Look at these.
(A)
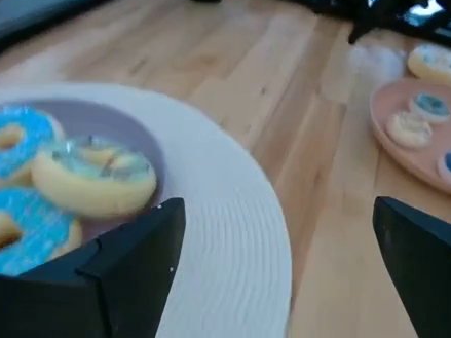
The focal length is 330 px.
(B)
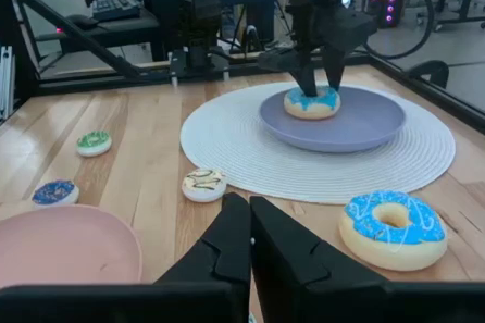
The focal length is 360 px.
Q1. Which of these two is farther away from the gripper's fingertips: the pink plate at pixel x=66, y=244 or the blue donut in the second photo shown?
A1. the pink plate

